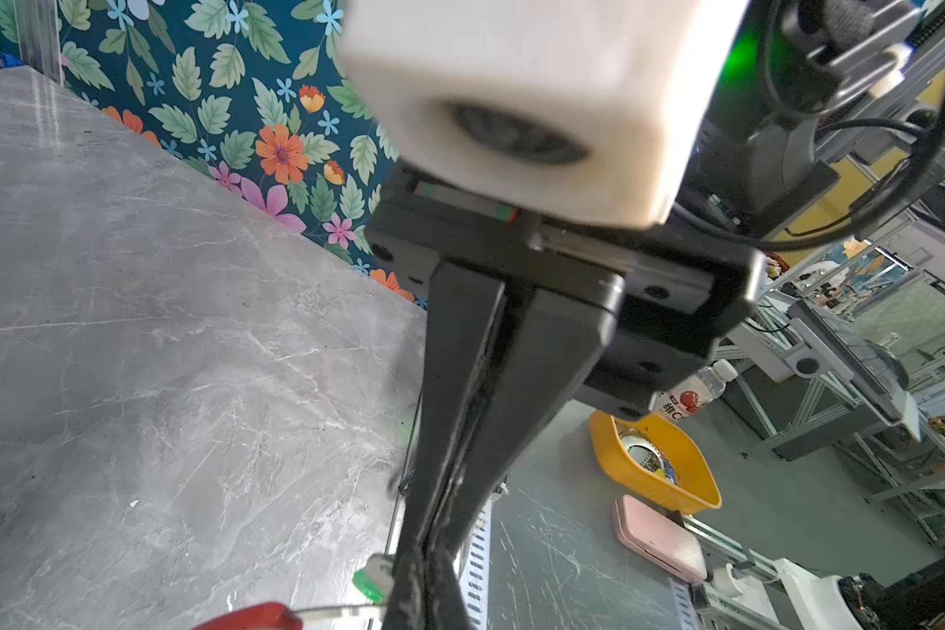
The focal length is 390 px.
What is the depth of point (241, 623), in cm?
11.0
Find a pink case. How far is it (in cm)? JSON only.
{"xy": [650, 534], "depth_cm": 59.6}
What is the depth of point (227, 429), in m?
0.40
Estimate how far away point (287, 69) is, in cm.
57.4
